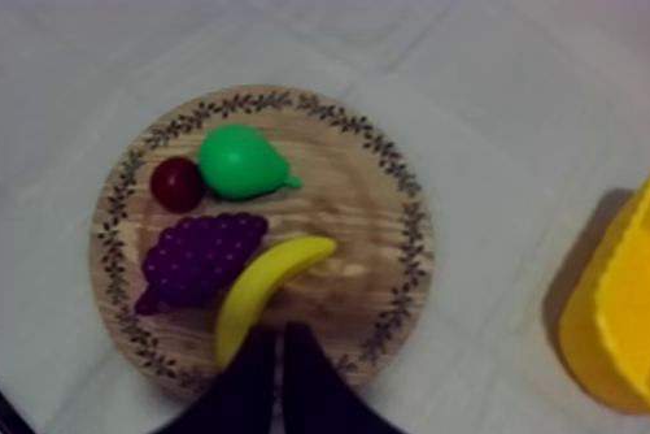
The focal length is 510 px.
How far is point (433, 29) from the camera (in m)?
0.523
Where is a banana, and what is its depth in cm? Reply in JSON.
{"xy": [300, 251], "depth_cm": 41.1}
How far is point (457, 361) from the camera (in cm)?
42.0
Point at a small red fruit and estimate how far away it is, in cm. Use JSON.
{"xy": [177, 177], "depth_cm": 42.1}
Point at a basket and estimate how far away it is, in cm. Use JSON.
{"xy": [640, 322], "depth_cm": 43.1}
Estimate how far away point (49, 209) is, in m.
0.455
